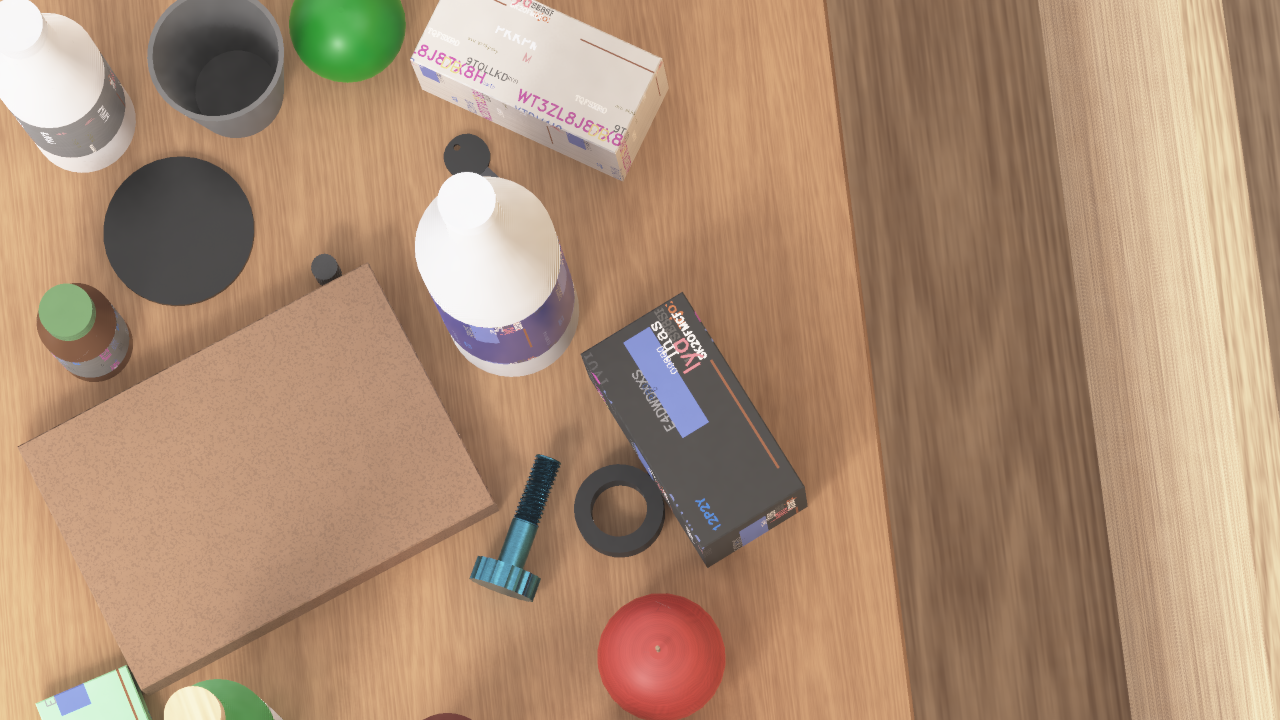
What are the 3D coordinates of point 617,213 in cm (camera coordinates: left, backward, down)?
(1.3, -297.1, -8.4)

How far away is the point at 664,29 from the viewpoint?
2.99 meters

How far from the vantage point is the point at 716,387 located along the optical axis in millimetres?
2873

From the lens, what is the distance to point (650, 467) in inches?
113.11

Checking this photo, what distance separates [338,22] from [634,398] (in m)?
0.28

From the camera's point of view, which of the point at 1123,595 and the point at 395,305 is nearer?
the point at 395,305

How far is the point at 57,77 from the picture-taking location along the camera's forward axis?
9.282ft

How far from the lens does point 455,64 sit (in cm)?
291.6

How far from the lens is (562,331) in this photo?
2912 millimetres

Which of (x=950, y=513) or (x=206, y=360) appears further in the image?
(x=950, y=513)

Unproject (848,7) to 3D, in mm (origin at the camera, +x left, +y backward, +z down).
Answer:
(-147, -3657, -249)

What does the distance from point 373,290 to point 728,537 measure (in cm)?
25.2

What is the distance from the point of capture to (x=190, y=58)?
9.749 ft

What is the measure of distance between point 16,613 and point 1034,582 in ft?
2.91

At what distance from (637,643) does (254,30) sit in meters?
0.42

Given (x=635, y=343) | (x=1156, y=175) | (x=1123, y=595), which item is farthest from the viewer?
(x=1123, y=595)

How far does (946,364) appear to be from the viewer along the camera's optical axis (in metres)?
3.61

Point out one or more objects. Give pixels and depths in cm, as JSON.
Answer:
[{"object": "box", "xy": [543, 78], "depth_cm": 291.2}, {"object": "cap", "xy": [325, 269], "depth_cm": 295.0}]
